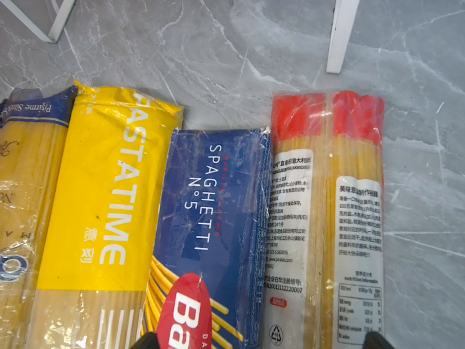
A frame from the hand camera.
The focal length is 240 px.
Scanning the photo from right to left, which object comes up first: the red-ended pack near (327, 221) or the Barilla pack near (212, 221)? the red-ended pack
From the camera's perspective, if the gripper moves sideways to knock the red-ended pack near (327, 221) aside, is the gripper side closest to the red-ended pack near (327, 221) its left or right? right
